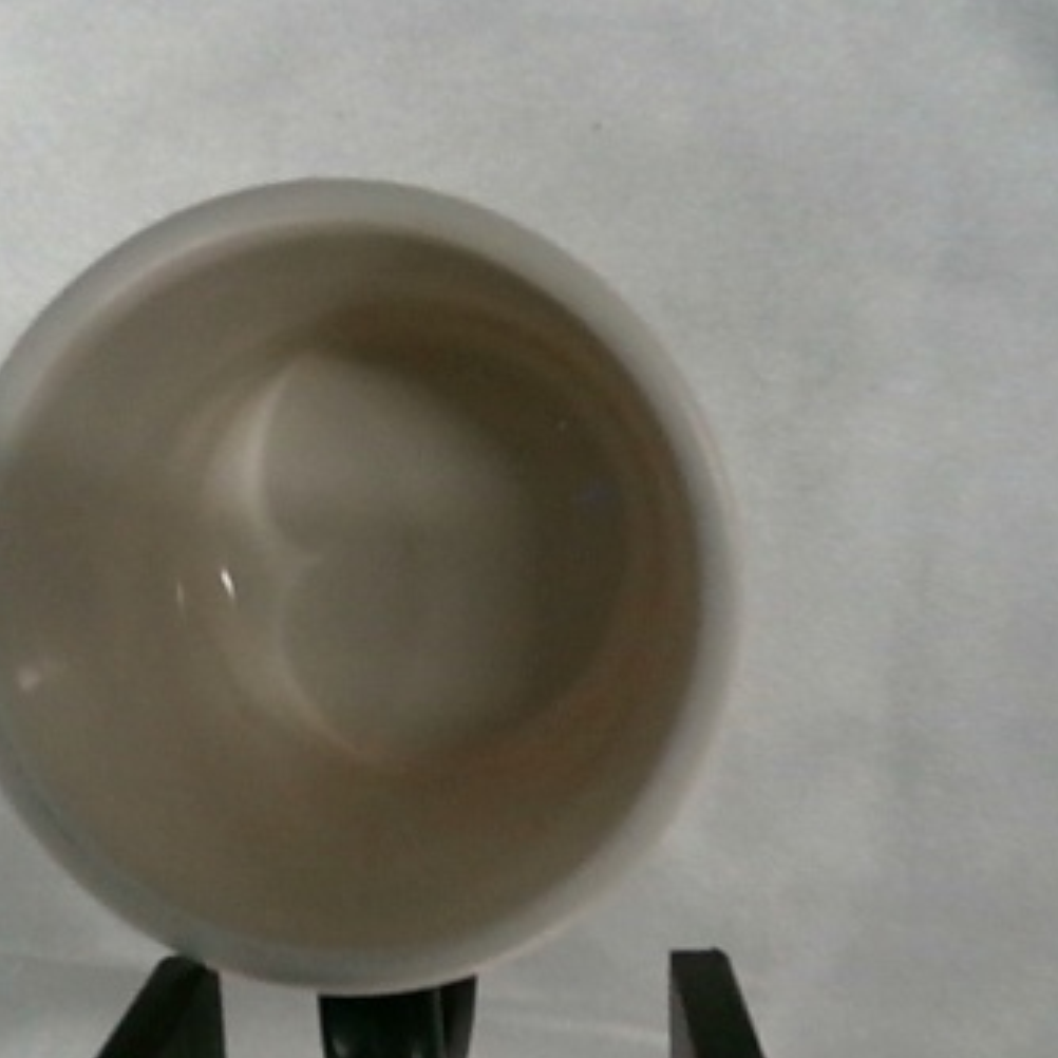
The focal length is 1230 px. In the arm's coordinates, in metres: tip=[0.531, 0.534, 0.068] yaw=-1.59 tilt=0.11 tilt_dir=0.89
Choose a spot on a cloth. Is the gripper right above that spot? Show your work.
Cloth: pixel (1050, 169)
Where the gripper would land: (446, 1002)
Error right in the picture: about 0.101 m
Error up in the picture: about 0.123 m
Picture right, in the arm's axes = (cos(yaw), sin(yaw)) = (cos(-1.59), sin(-1.59)) = (-0.019, -1.000)
Picture up, in the arm's axes = (-sin(yaw), cos(yaw)) = (1.000, -0.019)
Move = error right * picture right + error up * picture up = 0.101 * (-0.019, -1.000) + 0.123 * (1.000, -0.019) = (0.121, -0.103) m
Goal = tip + move = (0.531, 0.534) + (0.121, -0.103) = (0.652, 0.431) m
Length of the move = sqrt(0.121^2 + (-0.103)^2) = 0.159 m
Lined up (within 0.02 m)? 0.159 >= 0.02, so no
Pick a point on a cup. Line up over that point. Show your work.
Cup: pixel (340, 543)
Where the gripper would land: (446, 1002)
Error right in the picture: about -0.022 m
Error up in the picture: about 0.060 m
Picture right, in the arm's axes = (cos(yaw), sin(yaw)) = (cos(-1.59), sin(-1.59)) = (-0.019, -1.000)
Picture up, in the arm's axes = (-sin(yaw), cos(yaw)) = (1.000, -0.019)
Move = error right * picture right + error up * picture up = -0.022 * (-0.019, -1.000) + 0.060 * (1.000, -0.019) = (0.060, 0.021) m
Goal = tip + move = (0.531, 0.534) + (0.060, 0.021) = (0.591, 0.555) m
Length of the move = sqrt(0.060^2 + 0.021^2) = 0.064 m
Lined up before moving (within 0.02 m)? 0.064 >= 0.02, so no
